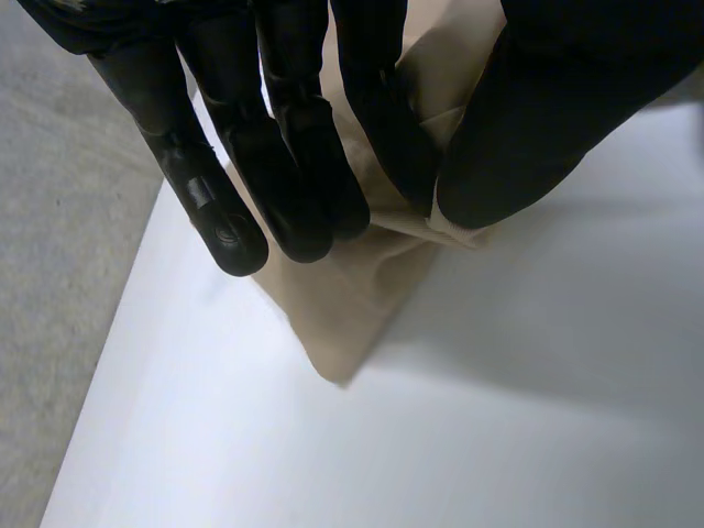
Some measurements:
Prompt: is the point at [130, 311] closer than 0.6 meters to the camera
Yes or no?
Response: yes

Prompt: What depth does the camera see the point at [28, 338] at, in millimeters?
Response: 418 millimeters from the camera.

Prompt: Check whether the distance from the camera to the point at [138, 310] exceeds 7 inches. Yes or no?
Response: yes

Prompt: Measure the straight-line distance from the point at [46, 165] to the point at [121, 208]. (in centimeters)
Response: 7.8 centimeters

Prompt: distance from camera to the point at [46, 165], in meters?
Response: Maybe 0.433 meters.

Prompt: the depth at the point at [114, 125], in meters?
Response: Roughly 0.477 meters.

